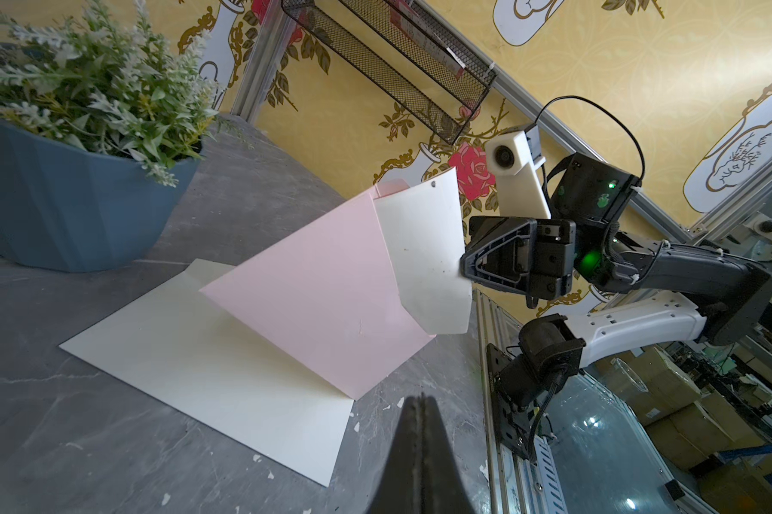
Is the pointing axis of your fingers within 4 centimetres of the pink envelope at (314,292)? Nope
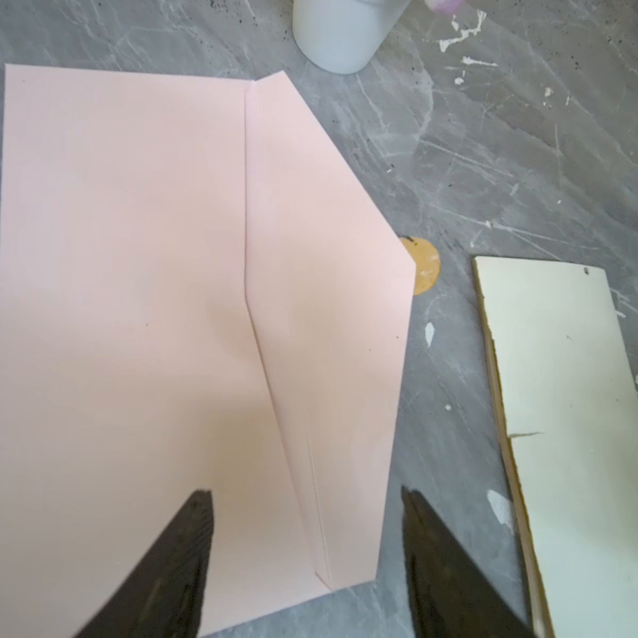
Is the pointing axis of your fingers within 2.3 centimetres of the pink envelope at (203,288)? Nope
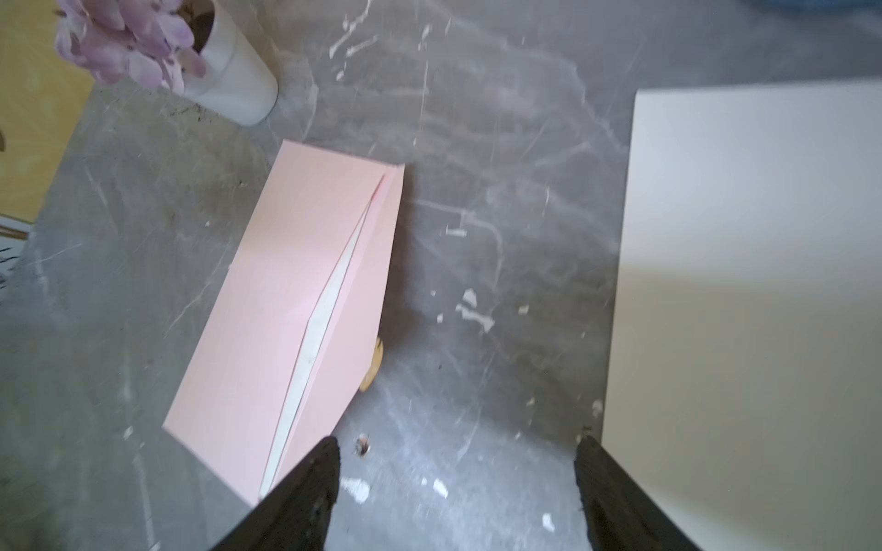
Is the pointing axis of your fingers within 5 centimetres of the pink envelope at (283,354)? Nope
